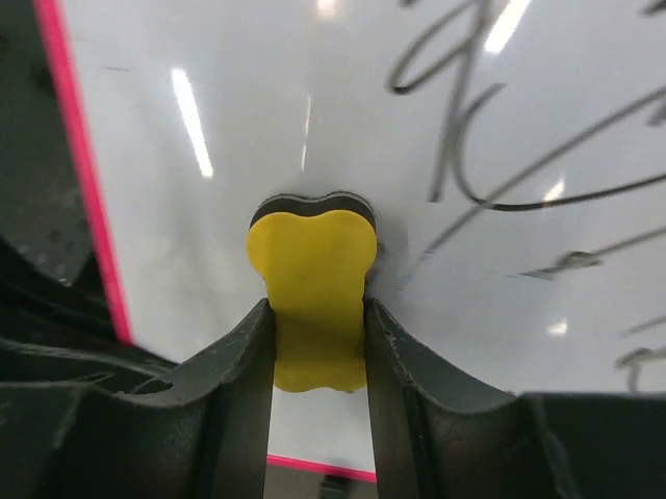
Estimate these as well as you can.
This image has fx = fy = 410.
Could you figure out which of pixel (384, 399) and pixel (241, 53) is farther away?
Answer:
pixel (241, 53)
The yellow eraser at pixel (312, 250) — depth?
Answer:
12.0 cm
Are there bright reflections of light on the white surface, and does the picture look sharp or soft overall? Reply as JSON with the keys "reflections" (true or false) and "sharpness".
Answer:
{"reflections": true, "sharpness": "soft"}
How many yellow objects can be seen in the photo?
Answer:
There is one yellow object.
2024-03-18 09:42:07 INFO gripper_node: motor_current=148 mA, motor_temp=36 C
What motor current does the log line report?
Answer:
148 mA
What's the as-the-crow-flies distance from pixel (384, 399) to the yellow eraser at pixel (312, 250)?
Answer:
4.6 cm
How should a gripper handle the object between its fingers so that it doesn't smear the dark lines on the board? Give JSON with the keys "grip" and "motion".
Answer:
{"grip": "hold it gently but firmly by its sides", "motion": "lift it straight up off the board without dragging it"}
